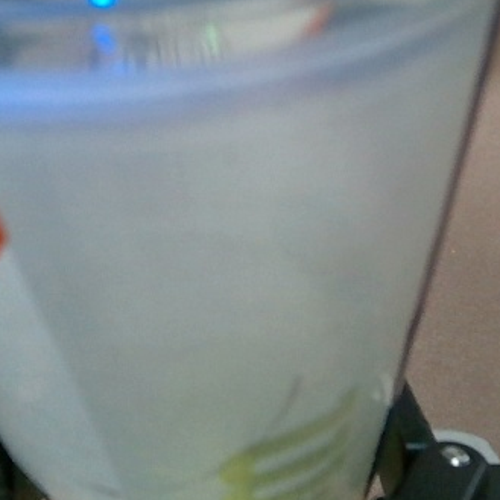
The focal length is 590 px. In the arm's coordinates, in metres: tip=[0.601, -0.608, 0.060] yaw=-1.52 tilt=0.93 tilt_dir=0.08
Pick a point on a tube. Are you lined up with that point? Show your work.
Tube: at (225, 193)
Where the gripper would land if lowered straight down: (223, 407)
Error right in the picture: about 0.006 m
Error up in the picture: about 0.019 m
Picture right, in the arm's axes = (cos(yaw), sin(yaw)) = (cos(-1.52), sin(-1.52)) = (0.051, -0.999)
Picture up, in the arm's axes = (-sin(yaw), cos(yaw)) = (0.999, 0.051)
Move = error right * picture right + error up * picture up = 0.006 * (0.051, -0.999) + 0.019 * (0.999, 0.051) = (0.019, -0.005) m
New position = tip + move = (0.601, -0.608) + (0.019, -0.005) = (0.620, -0.613) m
Length of the move = sqrt(0.019^2 + (-0.005)^2) = 0.01965 m
Lined up (within 0.02 m)? 0.01965 < 0.02, so yes
